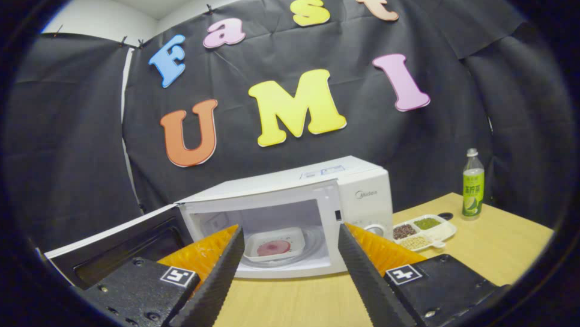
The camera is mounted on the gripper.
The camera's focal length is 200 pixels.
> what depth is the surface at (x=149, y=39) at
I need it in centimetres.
about 74.7cm
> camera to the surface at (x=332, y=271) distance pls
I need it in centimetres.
about 34.7cm
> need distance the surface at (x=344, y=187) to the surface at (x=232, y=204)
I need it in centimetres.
about 22.4cm
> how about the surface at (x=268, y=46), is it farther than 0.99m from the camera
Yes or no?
no
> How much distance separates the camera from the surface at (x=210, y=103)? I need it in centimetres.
about 78.0cm
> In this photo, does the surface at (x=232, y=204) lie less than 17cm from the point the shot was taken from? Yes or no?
no
